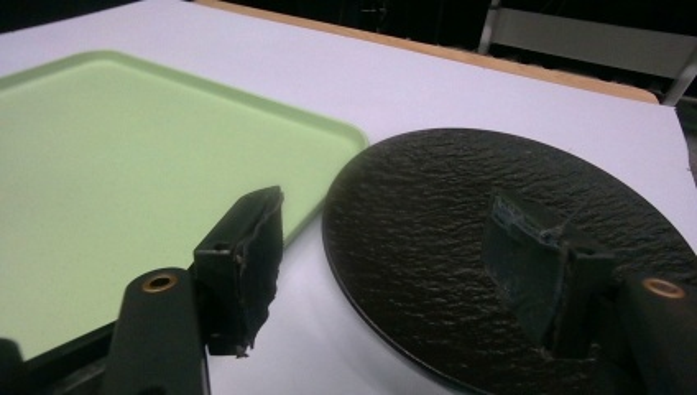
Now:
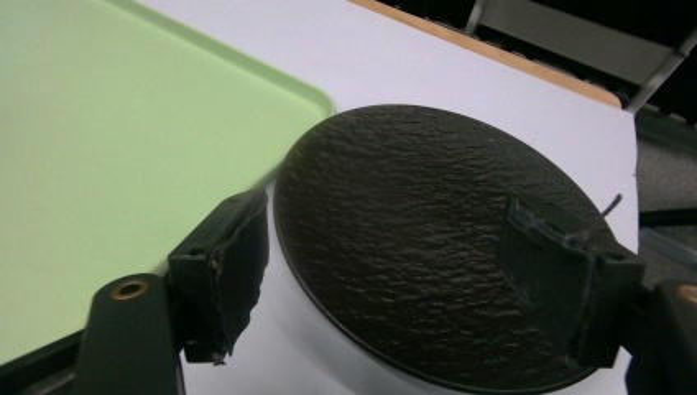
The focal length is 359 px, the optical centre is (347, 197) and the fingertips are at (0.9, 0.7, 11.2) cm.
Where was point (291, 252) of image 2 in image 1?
[346, 283]
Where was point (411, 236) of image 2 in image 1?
[462, 256]
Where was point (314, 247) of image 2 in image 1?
[367, 276]
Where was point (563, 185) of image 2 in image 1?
[612, 188]
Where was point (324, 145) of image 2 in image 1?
[363, 177]
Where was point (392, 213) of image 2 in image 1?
[438, 235]
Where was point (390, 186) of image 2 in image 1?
[432, 209]
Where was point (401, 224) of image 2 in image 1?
[450, 245]
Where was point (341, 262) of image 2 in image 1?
[396, 289]
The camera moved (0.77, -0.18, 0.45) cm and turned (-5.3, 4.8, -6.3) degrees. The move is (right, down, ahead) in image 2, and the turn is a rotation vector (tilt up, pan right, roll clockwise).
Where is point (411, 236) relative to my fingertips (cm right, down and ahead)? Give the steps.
In image 1: (462, 256)
Lens distortion: small
With the camera's turn undone = (462, 256) rotated by (5.3, -4.8, 6.3) degrees = (423, 232)
Parallax in x = 423 - 411 = 12 px
Pixels from centre = 423 - 347 = 76 px
Depth = (focal length * move right - pixels from centre * move ahead) / parallax = (359 * 0.77 - 76 * 0.45) / 12 = (276.43 - 34.2) / 12 = 242.23 / 12 = 20.2 cm
Right of the camera = (x - centre x) * depth / focal length = (411 - 347) * 20.2 / 359 = 3.6 cm
Down from the camera = (y - centre y) * depth / focal length = (236 - 197) * 20.2 / 359 = 2.2 cm
Offset = (right, down, depth) - fingertips = (3.6, 2.2, 20.2) - (0.9, 0.7, 11.2) = (2.7, 1.5, 9.0) cm
Between the fingers? no
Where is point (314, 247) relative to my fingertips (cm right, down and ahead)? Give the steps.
In image 1: (367, 276)
Lens distortion: small
With the camera's turn undone = (367, 276) rotated by (5.3, -4.8, 6.3) degrees = (330, 242)
Parallax in x = 330 - 314 = 16 px
Pixels from centre = 330 - 347 = -17 px
Depth = (focal length * move right - pixels from centre * move ahead) / parallax = (359 * 0.77 - (-17) * 0.45) / 16 = (276.43 - (-7.65)) / 16 = 284.08 / 16 = 17.8 cm
Right of the camera = (x - centre x) * depth / focal length = (314 - 347) * 17.8 / 359 = -1.6 cm
Down from the camera = (y - centre y) * depth / focal length = (247 - 197) * 17.8 / 359 = 2.5 cm
Offset = (right, down, depth) - fingertips = (-1.6, 2.5, 17.8) - (0.9, 0.7, 11.2) = (-2.5, 1.8, 6.6) cm
Between the fingers? no
